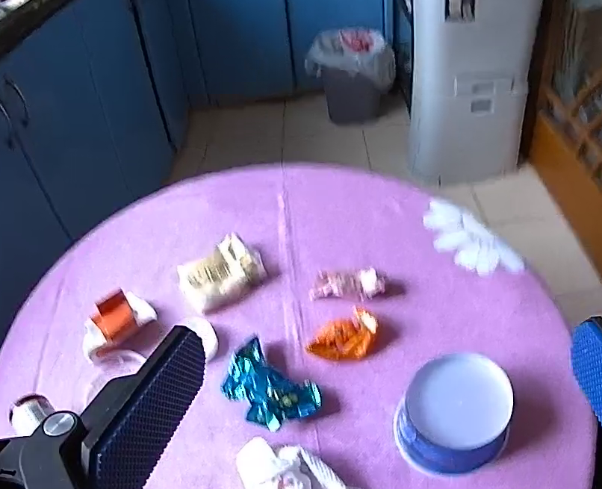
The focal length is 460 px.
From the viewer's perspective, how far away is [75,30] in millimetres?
913

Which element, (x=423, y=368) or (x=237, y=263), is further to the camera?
(x=237, y=263)

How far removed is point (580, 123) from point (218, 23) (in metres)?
1.309

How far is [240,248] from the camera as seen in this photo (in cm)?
44.3

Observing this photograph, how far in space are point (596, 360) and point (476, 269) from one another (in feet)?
1.043

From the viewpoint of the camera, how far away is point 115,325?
384 mm

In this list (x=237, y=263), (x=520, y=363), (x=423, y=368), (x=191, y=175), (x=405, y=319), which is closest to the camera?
(x=423, y=368)

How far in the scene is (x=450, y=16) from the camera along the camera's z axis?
978mm

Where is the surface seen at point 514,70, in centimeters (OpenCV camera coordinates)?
(57.3, -47.3, 109.6)

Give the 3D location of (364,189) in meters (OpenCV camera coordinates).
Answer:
(0.068, -0.060, 0.496)

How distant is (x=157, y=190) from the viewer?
1.468 metres

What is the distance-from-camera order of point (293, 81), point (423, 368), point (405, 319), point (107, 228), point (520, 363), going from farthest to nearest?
1. point (293, 81)
2. point (107, 228)
3. point (405, 319)
4. point (520, 363)
5. point (423, 368)

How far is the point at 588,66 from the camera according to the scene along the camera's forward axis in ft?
3.015

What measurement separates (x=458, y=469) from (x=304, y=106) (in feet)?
5.511

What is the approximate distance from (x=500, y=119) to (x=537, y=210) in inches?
11.61

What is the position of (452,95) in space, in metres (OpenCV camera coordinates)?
(0.404, -0.405, 1.155)

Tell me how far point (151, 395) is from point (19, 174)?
82.7 centimetres

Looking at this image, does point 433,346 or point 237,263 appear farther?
point 237,263

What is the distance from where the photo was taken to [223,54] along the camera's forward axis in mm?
1678

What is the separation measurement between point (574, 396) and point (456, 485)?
0.116 m

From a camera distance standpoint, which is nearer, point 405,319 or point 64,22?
point 405,319

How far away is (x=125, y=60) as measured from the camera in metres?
1.206

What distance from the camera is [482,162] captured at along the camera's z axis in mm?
1309
